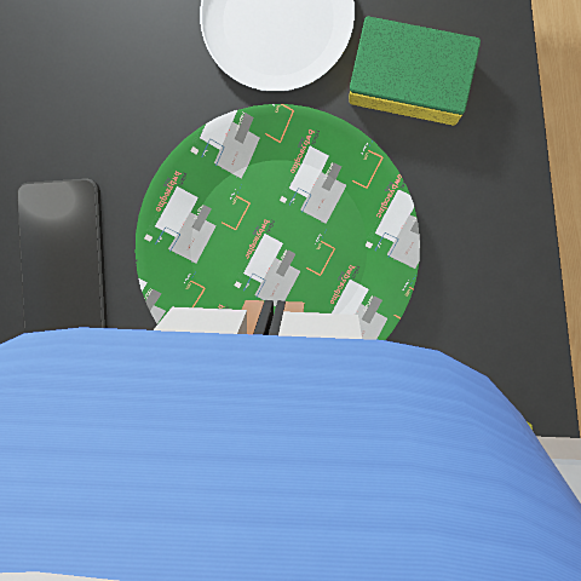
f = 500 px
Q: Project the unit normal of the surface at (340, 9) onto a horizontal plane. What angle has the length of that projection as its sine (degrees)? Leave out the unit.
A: 22
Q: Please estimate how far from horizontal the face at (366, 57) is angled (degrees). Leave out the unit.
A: 0
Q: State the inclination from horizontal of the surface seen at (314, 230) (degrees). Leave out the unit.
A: 0
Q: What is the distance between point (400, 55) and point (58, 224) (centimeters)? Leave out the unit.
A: 33
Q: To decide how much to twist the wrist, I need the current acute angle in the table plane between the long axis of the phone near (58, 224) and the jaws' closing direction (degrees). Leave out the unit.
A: 85
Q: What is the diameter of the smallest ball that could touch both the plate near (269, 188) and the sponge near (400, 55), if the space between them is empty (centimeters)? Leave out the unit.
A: 2
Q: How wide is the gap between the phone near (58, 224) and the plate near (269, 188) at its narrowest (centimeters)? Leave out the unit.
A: 4
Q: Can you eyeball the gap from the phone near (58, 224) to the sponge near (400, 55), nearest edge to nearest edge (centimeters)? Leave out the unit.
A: 23
